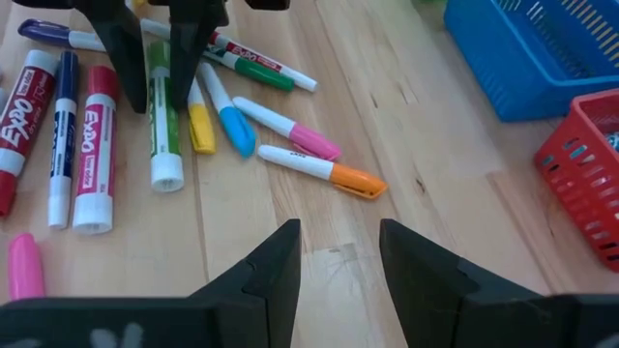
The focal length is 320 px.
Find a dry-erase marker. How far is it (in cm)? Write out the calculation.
Location: (353, 180)
Edge pixels: (260, 147), (382, 191)
Size in the image = √((382 − 260)² + (191 − 147)²) = 130 px
Actual size ≈ 8.6 cm
Distance from the camera = focal length × actual size ÷ size in the image = 320 × 8.6 ÷ 130 = 21.2 cm
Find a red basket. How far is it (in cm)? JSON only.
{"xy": [576, 158], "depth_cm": 19.7}
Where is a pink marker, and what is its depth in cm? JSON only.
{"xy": [26, 283], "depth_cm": 15.6}
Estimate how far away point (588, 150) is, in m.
0.188
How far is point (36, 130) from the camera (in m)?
0.201
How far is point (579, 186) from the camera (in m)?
0.201
